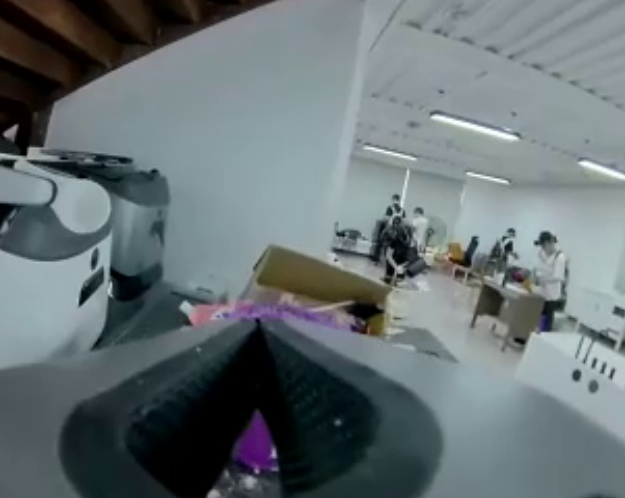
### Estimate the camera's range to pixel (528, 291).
3.898m.

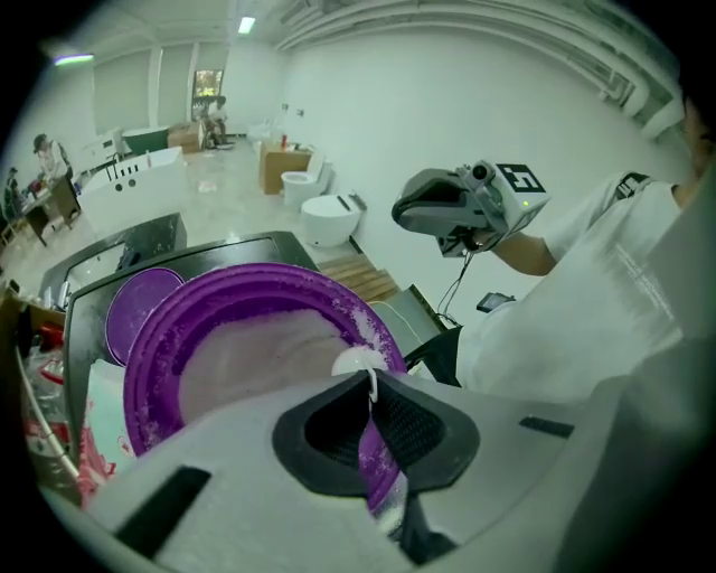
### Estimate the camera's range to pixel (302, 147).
2.023m.

